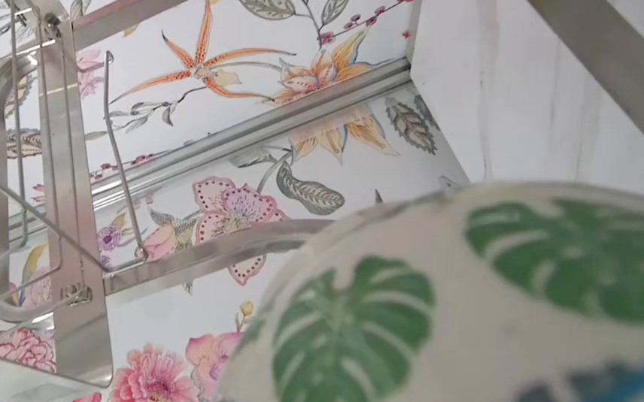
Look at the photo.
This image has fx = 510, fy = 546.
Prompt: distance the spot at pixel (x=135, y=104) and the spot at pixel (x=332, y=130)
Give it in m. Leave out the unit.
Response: 0.305

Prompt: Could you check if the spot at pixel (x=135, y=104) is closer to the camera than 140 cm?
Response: yes

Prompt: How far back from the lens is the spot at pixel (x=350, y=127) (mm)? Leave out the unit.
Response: 793

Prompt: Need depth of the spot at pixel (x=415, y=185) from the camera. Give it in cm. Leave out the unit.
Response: 76.0

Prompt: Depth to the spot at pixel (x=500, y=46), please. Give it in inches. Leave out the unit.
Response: 19.5

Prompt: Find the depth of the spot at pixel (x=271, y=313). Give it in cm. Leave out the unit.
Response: 7.6

